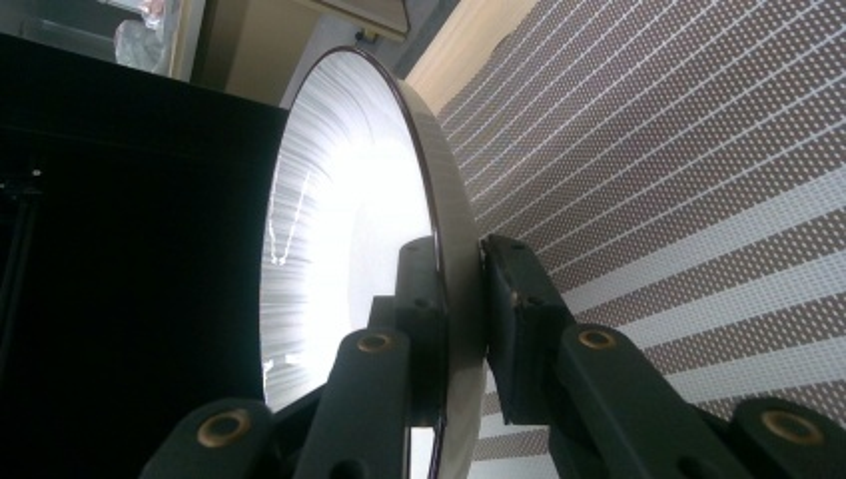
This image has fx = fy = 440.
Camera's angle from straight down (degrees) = 56
